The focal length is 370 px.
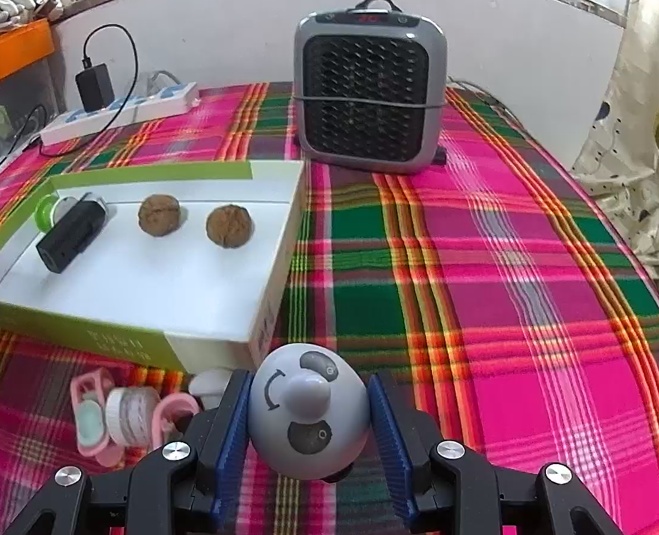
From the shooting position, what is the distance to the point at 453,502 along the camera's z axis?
60mm

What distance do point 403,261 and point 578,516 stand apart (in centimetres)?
18.2

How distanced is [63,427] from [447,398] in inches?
7.58

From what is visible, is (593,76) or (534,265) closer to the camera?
(534,265)

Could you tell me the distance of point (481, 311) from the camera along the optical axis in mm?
196

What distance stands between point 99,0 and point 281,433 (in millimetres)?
740

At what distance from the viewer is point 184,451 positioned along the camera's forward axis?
0.071 m

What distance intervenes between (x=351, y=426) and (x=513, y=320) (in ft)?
0.441

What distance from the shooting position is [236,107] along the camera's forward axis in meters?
0.438

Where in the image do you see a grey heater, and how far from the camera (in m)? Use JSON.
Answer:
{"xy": [370, 91], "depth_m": 0.250}

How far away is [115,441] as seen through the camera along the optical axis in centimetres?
12.4

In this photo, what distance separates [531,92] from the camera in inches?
20.50

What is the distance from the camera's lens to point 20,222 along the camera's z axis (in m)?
0.230

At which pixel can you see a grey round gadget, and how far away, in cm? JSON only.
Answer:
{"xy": [308, 417], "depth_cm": 9.6}

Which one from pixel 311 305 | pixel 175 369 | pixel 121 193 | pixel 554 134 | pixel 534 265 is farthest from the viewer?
pixel 554 134

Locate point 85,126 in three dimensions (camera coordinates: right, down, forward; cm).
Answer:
(-34.4, -20.8, 41.8)

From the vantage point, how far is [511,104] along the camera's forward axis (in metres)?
0.542

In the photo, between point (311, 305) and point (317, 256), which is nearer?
point (311, 305)

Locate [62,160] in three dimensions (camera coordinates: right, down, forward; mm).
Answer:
(-340, -145, 372)
